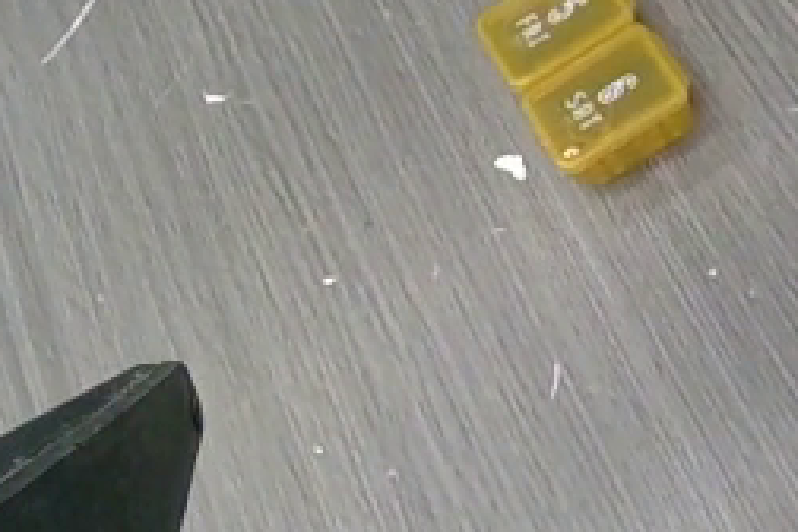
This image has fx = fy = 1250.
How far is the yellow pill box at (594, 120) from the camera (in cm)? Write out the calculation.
True span ≈ 4.2 cm
Edge pixels: (547, 151), (680, 66)
Span in the image = √((680 − 547)² + (151 − 66)²) = 158 px
Distance from the camera = focal length × true span ÷ span in the image = 1250 × 4.2 ÷ 158 = 33.2 cm
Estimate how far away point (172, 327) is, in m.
0.37
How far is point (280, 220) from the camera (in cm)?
37.4
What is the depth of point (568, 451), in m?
0.33
